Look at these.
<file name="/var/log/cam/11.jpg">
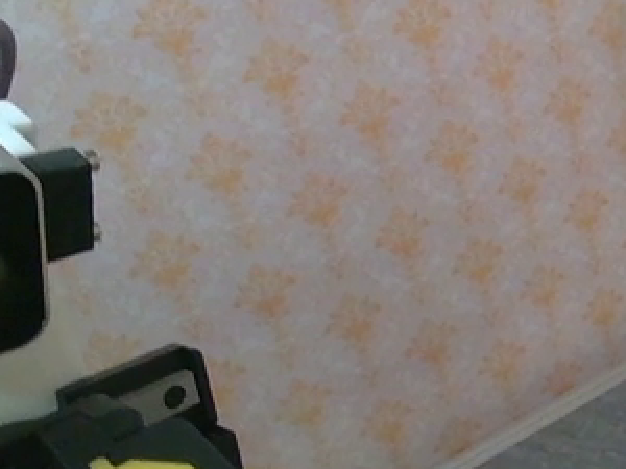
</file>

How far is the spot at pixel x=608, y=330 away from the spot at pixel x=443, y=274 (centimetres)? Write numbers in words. twenty-four centimetres
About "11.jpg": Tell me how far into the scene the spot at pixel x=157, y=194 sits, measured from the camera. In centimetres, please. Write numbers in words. seventy centimetres
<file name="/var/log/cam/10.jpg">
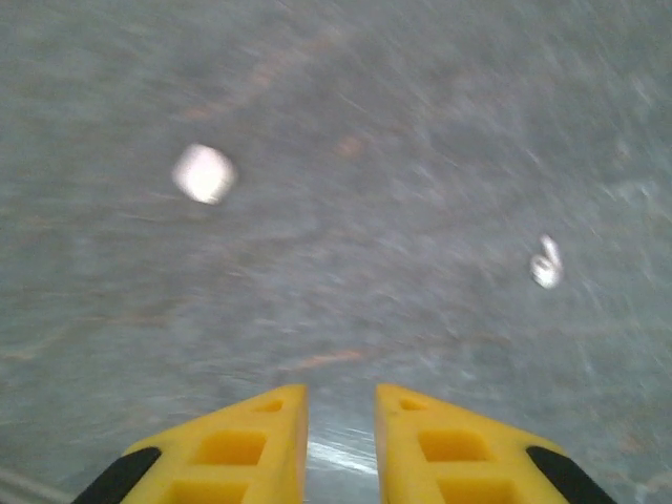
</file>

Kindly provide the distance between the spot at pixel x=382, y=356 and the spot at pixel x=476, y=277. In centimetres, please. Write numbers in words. nine centimetres
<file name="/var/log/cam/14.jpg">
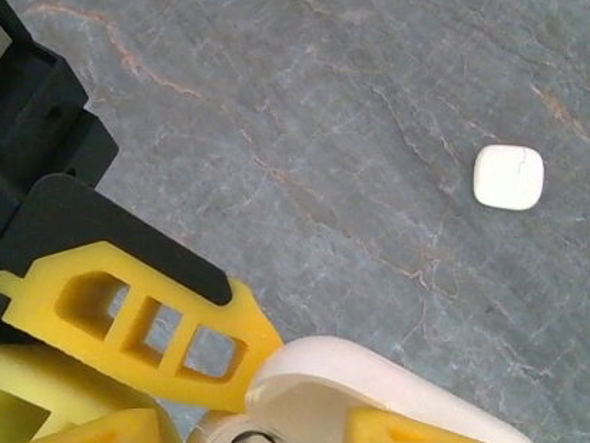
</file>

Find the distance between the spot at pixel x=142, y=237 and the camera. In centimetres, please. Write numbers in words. eleven centimetres
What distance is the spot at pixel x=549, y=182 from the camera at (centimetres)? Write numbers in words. forty-two centimetres
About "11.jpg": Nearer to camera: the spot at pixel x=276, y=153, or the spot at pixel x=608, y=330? the spot at pixel x=276, y=153
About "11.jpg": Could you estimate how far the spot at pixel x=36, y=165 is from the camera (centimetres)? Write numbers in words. eighteen centimetres
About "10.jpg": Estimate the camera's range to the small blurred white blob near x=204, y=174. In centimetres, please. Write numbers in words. thirty-six centimetres
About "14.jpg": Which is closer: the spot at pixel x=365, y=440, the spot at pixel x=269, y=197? the spot at pixel x=365, y=440
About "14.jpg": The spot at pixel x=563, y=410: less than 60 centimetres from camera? yes
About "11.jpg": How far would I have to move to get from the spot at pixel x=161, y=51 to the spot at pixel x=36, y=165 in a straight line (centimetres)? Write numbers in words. fifty-two centimetres
